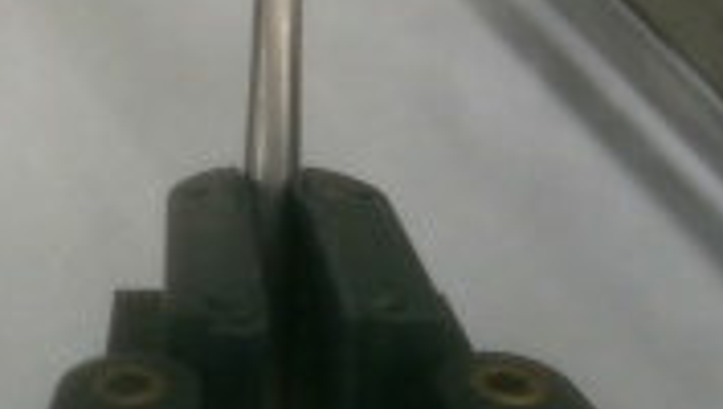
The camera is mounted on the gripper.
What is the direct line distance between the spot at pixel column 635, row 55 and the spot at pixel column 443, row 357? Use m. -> I'd say 0.13 m.
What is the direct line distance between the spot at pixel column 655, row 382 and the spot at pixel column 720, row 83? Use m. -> I'd say 0.06 m.
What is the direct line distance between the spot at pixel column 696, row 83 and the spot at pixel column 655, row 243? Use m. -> I'd say 0.03 m.
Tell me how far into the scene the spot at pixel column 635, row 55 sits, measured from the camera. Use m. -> It's roughly 0.19 m from the lens.
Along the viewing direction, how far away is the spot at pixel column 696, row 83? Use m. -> Somewhere near 0.19 m.
